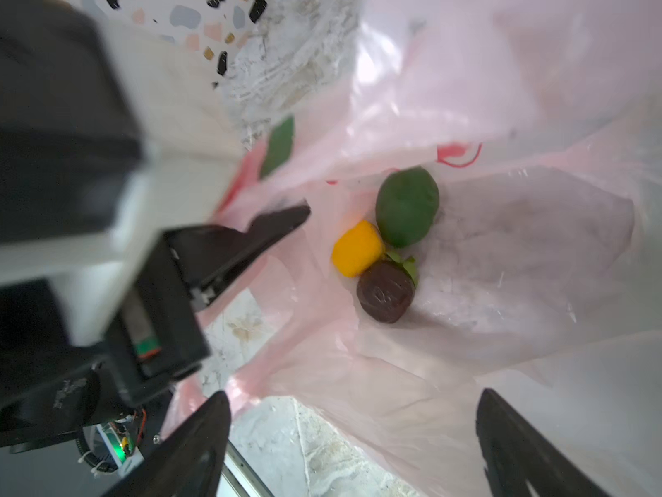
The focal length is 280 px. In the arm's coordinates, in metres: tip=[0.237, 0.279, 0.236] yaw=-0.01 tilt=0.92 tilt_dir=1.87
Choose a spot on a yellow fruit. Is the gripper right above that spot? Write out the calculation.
Yellow fruit: at (359, 247)
Going straight down, the gripper lands at: (430, 380)
Offset right in the picture ≈ -0.054 m
Offset up in the picture ≈ 0.122 m
Picture right, in the arm's axes = (cos(yaw), sin(yaw)) = (cos(-0.01), sin(-0.01)) = (1.000, -0.010)
Picture up, in the arm's axes = (-sin(yaw), cos(yaw)) = (0.010, 1.000)
Move = offset right · picture right + offset up · picture up = -0.054 · (1.000, -0.010) + 0.122 · (0.010, 1.000) = (-0.053, 0.123) m
Goal = tip + move = (0.237, 0.279) + (-0.053, 0.123) = (0.184, 0.402) m
Length of the move = √((-0.053)² + 0.123²) = 0.134 m
Lined up (within 0.02 m)? 0.134 ≥ 0.02, so no
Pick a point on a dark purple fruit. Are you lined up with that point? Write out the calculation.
Dark purple fruit: at (387, 288)
Going straight down, the gripper lands at: (430, 380)
Offset right in the picture ≈ -0.028 m
Offset up in the picture ≈ 0.079 m
Picture right, in the arm's axes = (cos(yaw), sin(yaw)) = (cos(-0.01), sin(-0.01)) = (1.000, -0.010)
Picture up, in the arm's axes = (-sin(yaw), cos(yaw)) = (0.010, 1.000)
Move = offset right · picture right + offset up · picture up = -0.028 · (1.000, -0.010) + 0.079 · (0.010, 1.000) = (-0.027, 0.079) m
Goal = tip + move = (0.237, 0.279) + (-0.027, 0.079) = (0.210, 0.358) m
Length of the move = √((-0.027)² + 0.079²) = 0.083 m
Lined up (within 0.02 m)? 0.083 ≥ 0.02, so no
